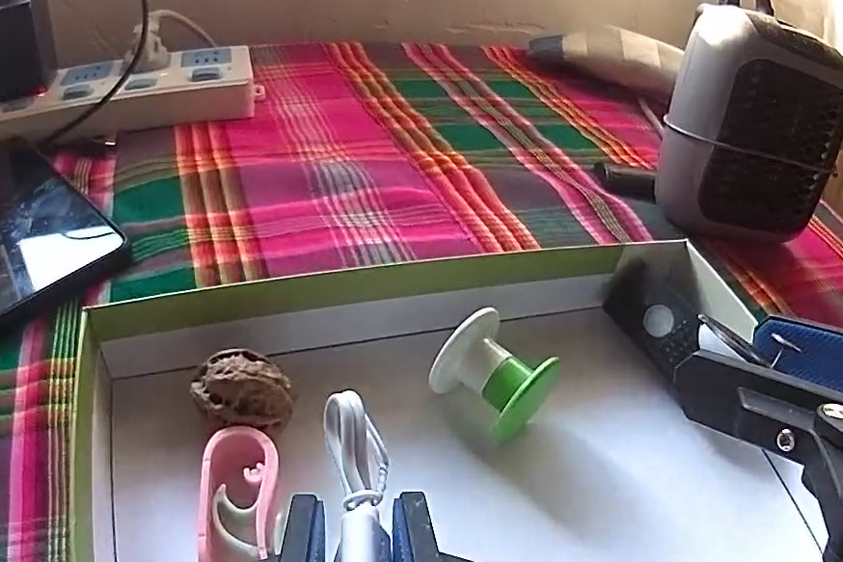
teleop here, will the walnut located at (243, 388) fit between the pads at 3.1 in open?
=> Yes.
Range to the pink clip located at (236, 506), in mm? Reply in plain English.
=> From where the picture was taken, the pink clip located at (236, 506) is about 161 mm away.
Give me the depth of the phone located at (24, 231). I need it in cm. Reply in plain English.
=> Along the camera's viewing axis, the phone located at (24, 231) is 24.3 cm out.
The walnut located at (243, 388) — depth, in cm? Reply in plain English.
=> The range from the camera to the walnut located at (243, 388) is 17.0 cm.
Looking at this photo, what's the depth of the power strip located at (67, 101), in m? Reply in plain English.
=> The power strip located at (67, 101) lies at roughly 0.309 m from the camera.
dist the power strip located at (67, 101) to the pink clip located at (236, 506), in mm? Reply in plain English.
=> The 3D distance between the power strip located at (67, 101) and the pink clip located at (236, 506) comes to 286 mm.
